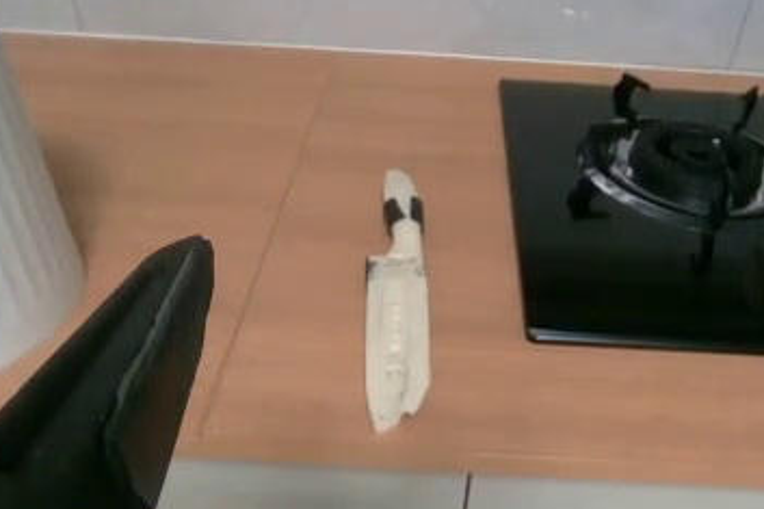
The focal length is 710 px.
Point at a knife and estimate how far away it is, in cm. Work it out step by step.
Pixel: (399, 299)
Edges: (369, 301), (427, 301)
Span in pixels = 427 − 369 = 58 px
True span ≈ 3.8 cm
Distance = focal length × true span ÷ span in pixels = 710 × 3.8 ÷ 58 = 46.5 cm
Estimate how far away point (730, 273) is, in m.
0.513
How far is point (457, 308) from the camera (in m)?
0.472
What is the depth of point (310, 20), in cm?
84.5
